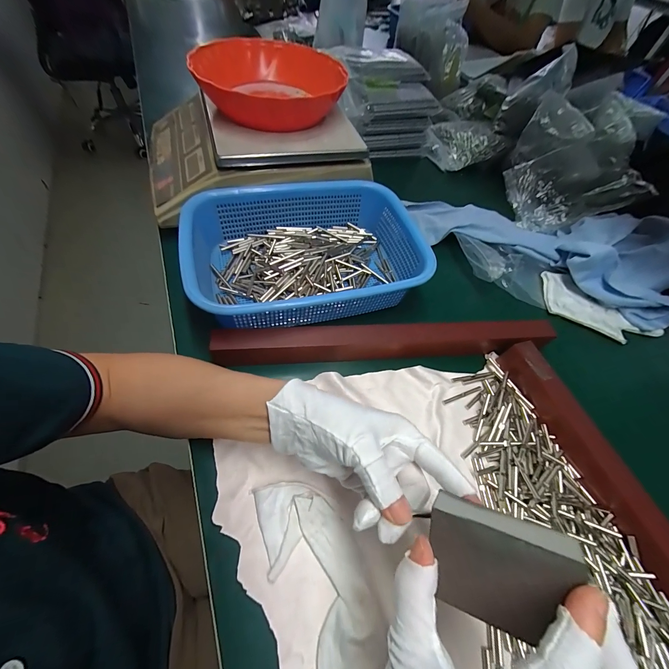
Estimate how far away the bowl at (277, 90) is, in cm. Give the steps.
Edge pixels: (186, 62), (347, 84)
Physical span ≈ 23.7 cm
Span in the image = √((347 - 186)² + (84 - 62)²) = 162 px
Focal length ≈ 290 px
Depth = focal length · physical span / span in the image = 290 · 23.7 / 162 = 42.4 cm
